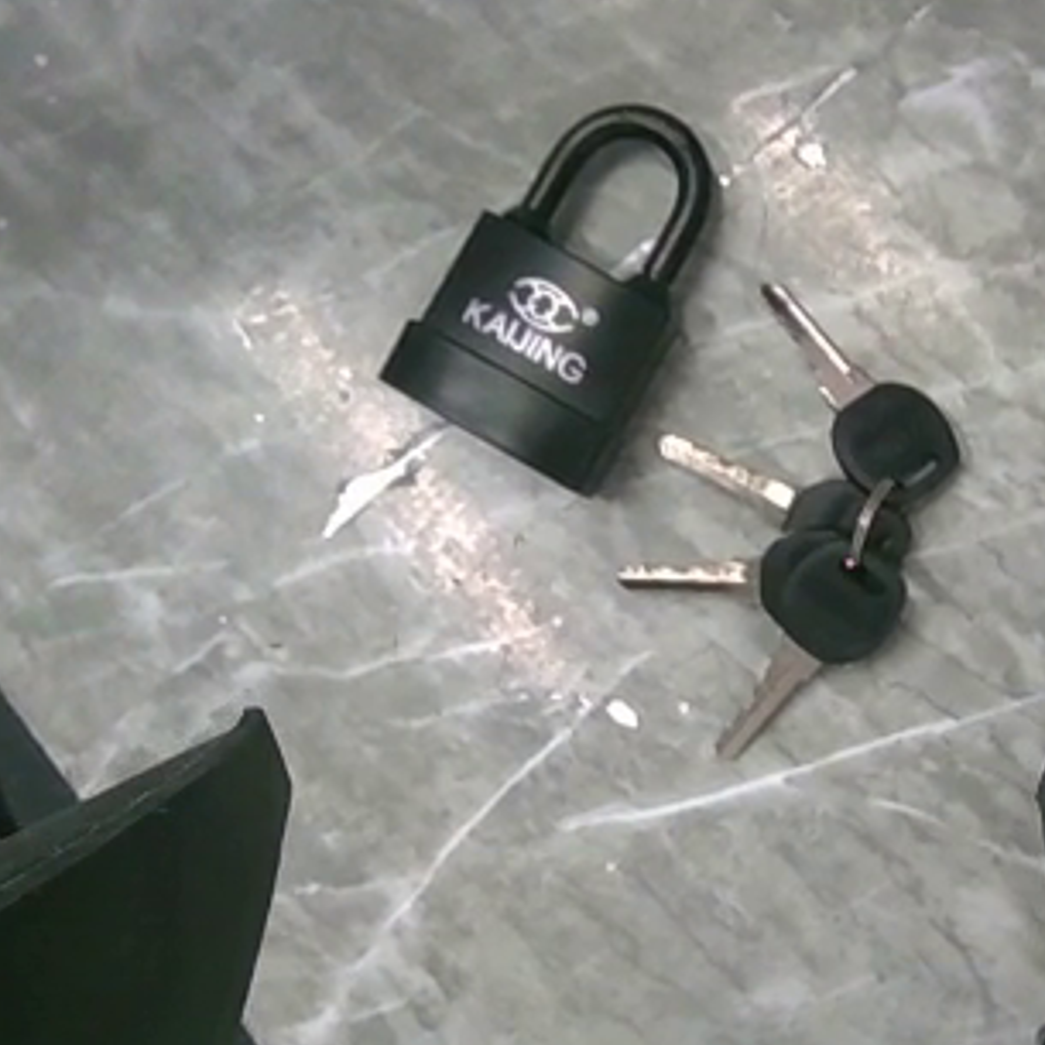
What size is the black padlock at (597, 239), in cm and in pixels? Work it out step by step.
Real size ≈ 8.8 cm
Endpoints: (485, 436), (668, 115)
Size in pixels = √((668 − 485)² + (436 − 115)²) = 369 px
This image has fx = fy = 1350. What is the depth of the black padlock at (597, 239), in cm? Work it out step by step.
Distance = focal length × real size / size in pixels = 1350 × 8.8 / 369 = 32.2 cm
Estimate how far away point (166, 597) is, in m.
0.354
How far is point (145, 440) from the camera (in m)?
0.354
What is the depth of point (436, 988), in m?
0.344
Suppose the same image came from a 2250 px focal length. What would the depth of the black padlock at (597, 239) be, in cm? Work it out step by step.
Distance = focal length × real size / size in pixels = 2250 × 8.8 / 369 = 53.7 cm
